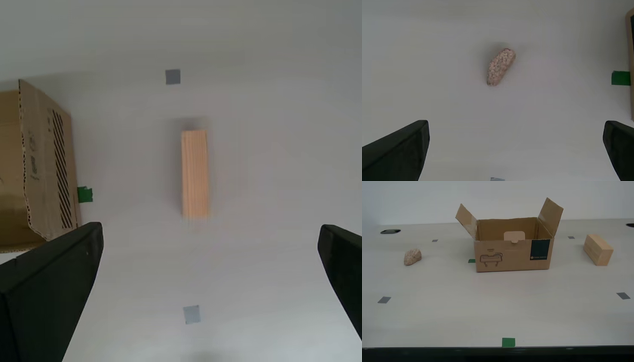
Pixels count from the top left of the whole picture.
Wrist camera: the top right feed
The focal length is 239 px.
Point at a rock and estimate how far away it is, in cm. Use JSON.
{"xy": [500, 65], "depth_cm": 38.3}
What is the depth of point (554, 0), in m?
0.423
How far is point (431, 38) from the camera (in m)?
0.418
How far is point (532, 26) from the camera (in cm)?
42.0
